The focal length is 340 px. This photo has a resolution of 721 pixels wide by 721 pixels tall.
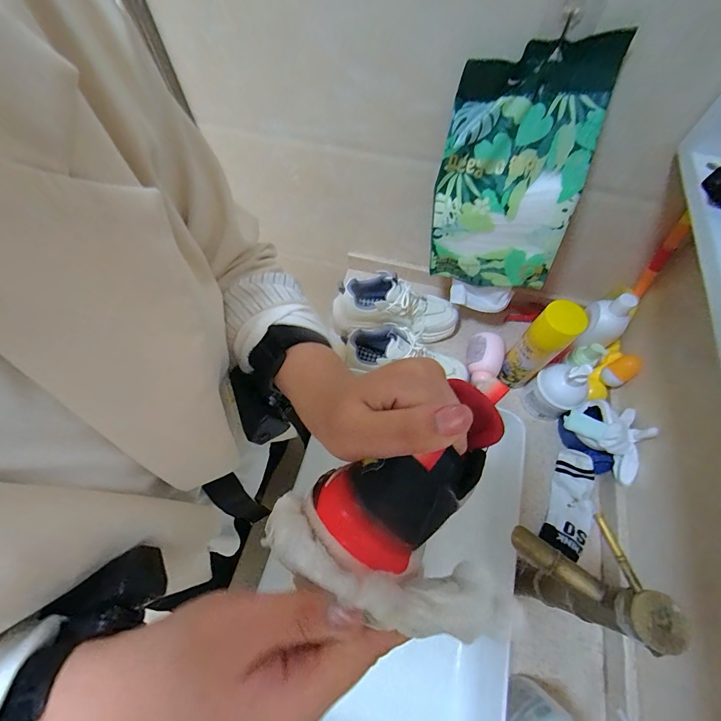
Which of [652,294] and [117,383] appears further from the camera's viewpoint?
[652,294]

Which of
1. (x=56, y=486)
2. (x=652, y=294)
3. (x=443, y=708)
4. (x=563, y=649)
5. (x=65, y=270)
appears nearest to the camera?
(x=65, y=270)

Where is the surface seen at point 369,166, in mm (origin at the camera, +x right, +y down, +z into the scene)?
(15, -344, 602)

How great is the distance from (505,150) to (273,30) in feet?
1.207

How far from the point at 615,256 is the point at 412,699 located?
74.4 cm

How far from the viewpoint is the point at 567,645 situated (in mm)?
516

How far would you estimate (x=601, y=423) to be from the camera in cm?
55.1

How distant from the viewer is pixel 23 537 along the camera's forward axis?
0.167 meters

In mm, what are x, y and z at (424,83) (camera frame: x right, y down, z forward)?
(88, -379, 464)

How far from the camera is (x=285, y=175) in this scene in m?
0.654

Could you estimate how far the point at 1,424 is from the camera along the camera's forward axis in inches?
5.99

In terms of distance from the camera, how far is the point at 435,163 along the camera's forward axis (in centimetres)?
56.2

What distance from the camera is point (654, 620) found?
0.294 m

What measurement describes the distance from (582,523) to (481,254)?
1.579 feet

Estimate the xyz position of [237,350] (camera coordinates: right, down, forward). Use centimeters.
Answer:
(-9.7, -0.8, 27.1)

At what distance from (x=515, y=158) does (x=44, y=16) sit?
0.492 m

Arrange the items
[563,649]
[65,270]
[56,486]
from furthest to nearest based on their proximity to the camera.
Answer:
[563,649], [56,486], [65,270]

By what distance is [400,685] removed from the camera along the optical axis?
465mm

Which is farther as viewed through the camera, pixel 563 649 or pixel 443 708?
pixel 563 649

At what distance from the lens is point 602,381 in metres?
0.627

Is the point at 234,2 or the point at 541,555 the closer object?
the point at 541,555

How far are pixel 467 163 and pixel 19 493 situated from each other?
0.568m

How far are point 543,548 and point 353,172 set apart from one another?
2.105 ft
